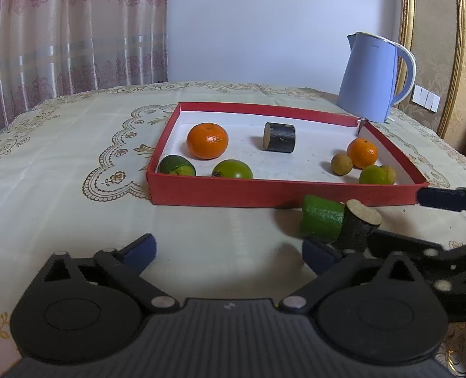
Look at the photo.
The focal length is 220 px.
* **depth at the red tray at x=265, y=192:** 17.8 centimetres
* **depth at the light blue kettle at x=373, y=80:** 43.0 centimetres
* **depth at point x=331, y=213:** 15.3 centimetres
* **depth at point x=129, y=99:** 42.8 centimetres
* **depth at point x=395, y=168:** 26.1 centimetres
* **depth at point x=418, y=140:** 43.1 centimetres
